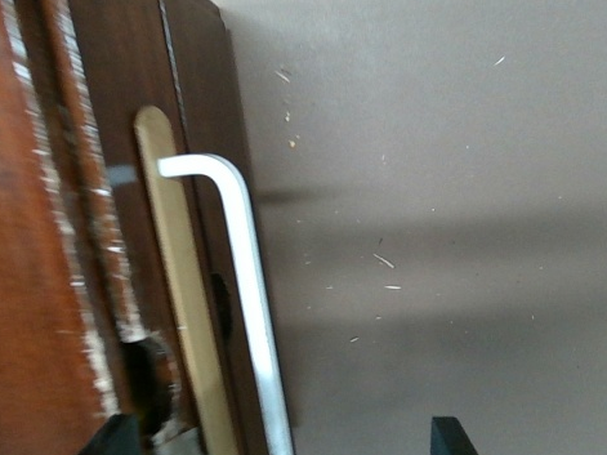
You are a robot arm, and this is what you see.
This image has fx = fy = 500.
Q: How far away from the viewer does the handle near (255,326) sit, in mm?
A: 203
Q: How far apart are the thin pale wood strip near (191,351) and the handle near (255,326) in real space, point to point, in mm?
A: 28
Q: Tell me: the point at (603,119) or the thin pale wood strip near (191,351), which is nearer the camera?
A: thin pale wood strip near (191,351)
